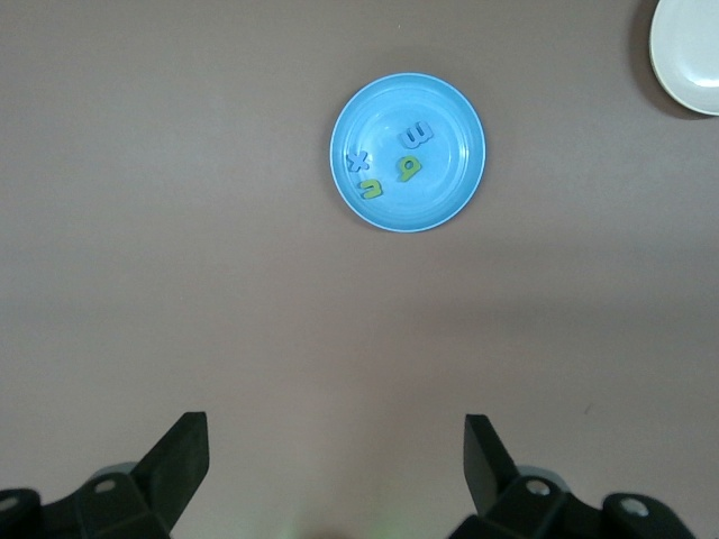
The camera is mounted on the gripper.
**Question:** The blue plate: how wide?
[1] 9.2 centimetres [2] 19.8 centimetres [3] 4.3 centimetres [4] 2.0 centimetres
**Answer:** [2]

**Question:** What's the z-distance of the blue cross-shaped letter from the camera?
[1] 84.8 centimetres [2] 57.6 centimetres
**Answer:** [2]

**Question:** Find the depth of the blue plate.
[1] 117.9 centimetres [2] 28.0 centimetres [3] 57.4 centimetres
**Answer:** [3]

